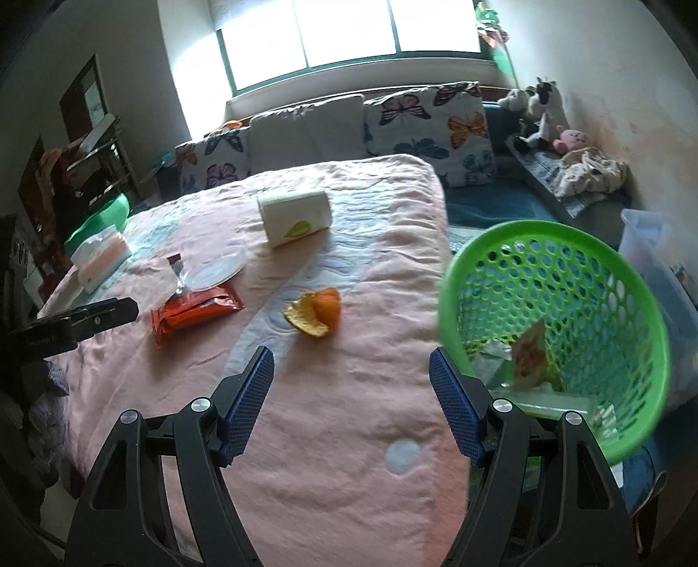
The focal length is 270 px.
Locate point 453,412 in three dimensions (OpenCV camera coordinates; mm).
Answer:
(37, 48, 85)

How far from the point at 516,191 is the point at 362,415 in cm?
116.3

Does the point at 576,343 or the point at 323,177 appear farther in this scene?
the point at 323,177

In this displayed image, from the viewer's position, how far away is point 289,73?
159.8cm

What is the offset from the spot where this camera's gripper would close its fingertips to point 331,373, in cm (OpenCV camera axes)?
(-1.6, 3.2, 6.2)

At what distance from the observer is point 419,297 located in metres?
0.23

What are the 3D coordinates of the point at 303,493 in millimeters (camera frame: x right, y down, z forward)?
(-29, 131, 126)

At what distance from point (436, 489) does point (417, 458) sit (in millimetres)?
25

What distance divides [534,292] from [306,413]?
32.4 centimetres

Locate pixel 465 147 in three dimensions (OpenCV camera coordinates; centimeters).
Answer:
(49.3, -57.7, 98.3)

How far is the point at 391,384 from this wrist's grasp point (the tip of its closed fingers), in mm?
63

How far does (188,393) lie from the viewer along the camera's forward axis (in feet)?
0.63

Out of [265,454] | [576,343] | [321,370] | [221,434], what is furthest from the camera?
[576,343]

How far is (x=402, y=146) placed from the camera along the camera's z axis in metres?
1.02

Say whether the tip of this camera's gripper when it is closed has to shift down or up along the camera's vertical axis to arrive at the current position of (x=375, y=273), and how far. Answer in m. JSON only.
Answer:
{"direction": "up", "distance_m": 0.044}

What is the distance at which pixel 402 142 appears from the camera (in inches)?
40.07

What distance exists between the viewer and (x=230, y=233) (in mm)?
398

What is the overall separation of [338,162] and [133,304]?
492 millimetres

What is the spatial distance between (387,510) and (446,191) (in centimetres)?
112.5

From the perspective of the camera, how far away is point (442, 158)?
100.9 centimetres

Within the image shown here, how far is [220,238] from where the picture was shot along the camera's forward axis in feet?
1.29

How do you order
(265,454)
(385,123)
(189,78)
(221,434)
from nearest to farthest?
(221,434) → (265,454) → (385,123) → (189,78)

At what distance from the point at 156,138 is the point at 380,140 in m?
1.56

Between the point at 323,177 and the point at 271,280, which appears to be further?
the point at 323,177

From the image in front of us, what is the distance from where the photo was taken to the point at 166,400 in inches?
7.30

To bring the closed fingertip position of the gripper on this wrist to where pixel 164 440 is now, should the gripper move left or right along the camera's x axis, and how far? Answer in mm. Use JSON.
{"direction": "left", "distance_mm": 58}

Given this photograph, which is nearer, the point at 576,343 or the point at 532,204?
the point at 576,343
